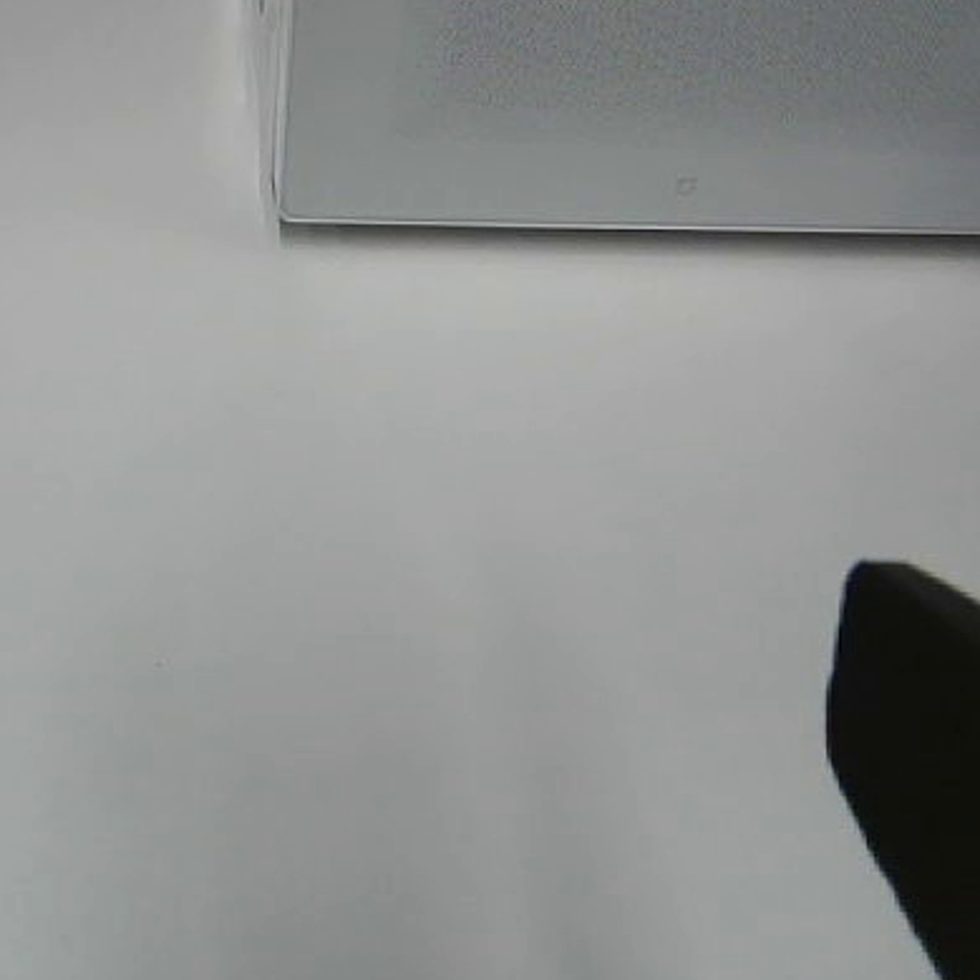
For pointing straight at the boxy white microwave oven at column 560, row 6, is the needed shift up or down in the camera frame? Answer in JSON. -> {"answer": "up"}
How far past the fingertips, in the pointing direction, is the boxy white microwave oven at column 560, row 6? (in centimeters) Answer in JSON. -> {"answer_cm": 35.2}
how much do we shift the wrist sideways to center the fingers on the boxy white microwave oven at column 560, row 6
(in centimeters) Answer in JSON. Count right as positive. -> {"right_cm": 8.0}
